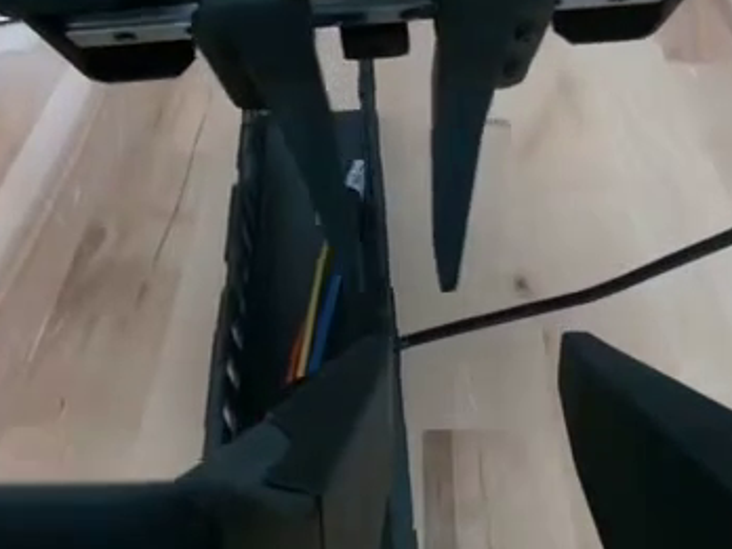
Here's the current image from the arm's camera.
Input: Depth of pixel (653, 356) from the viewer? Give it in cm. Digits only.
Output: 23.2
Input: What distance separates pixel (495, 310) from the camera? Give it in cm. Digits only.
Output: 24.7
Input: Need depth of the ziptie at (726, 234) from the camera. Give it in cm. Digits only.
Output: 26.3
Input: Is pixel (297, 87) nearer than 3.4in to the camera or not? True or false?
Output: false
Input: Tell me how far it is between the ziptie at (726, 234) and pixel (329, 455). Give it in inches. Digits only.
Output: 9.8
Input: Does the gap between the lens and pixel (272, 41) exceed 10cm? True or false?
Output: true
